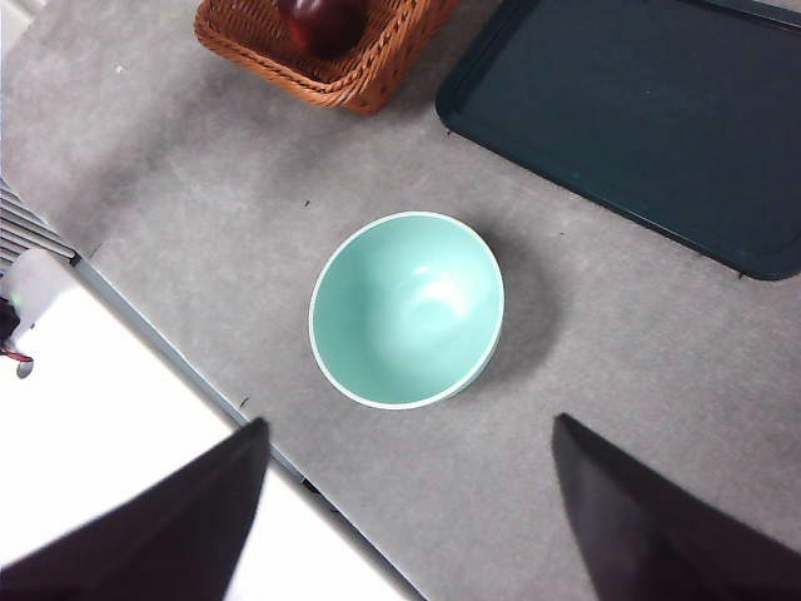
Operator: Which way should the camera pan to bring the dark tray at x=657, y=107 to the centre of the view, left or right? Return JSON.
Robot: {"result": "right"}
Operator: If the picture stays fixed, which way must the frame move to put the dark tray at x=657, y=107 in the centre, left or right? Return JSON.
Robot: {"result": "right"}
